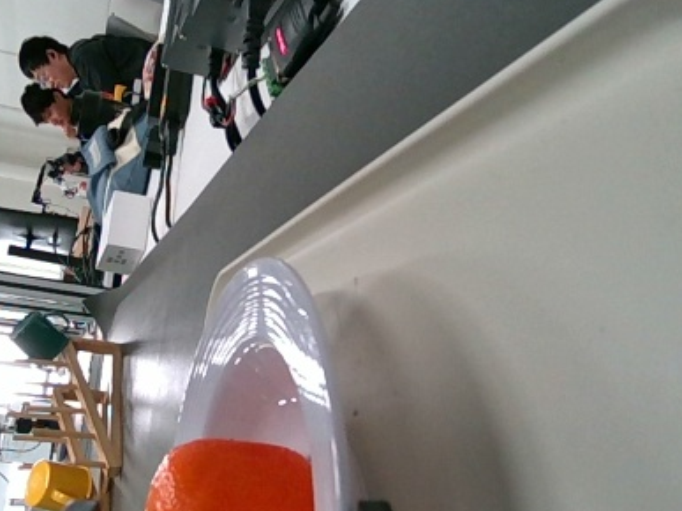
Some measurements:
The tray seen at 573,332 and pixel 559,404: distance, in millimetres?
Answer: Approx. 16 mm
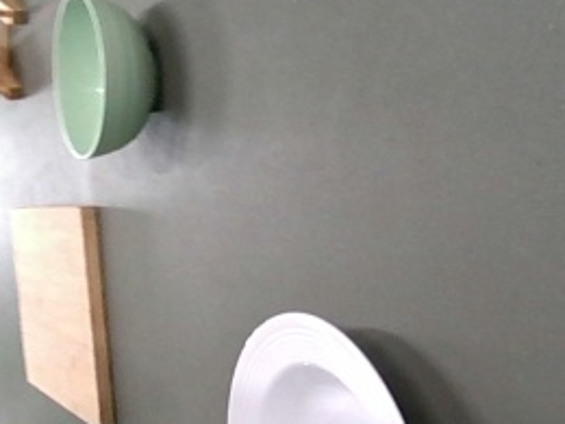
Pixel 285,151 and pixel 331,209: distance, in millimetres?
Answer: Approx. 62 mm
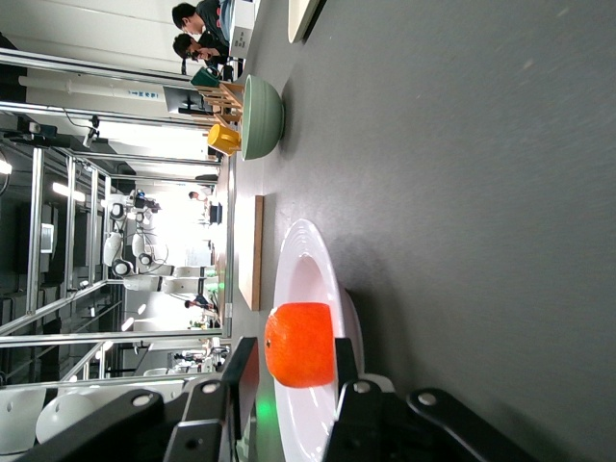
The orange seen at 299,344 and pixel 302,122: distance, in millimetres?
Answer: Approx. 293 mm
